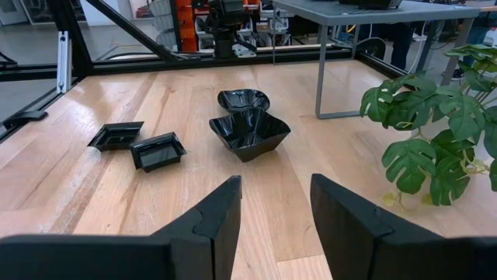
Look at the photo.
Q: Which is closer, the small green potted plant @ <437, 158> or the small glossy black plate @ <251, 131>, to the gripper fingertips? Use a full sentence.
A: Of the small green potted plant @ <437, 158> and the small glossy black plate @ <251, 131>, the one with less distance to the fingertips is the small green potted plant.
Q: Compute the distance from the fingertips to the glossy black wavy-edged plate @ <238, 100>. Use a full sentence.
A: The glossy black wavy-edged plate @ <238, 100> is located 35 centimeters from the end effector's fingertips.
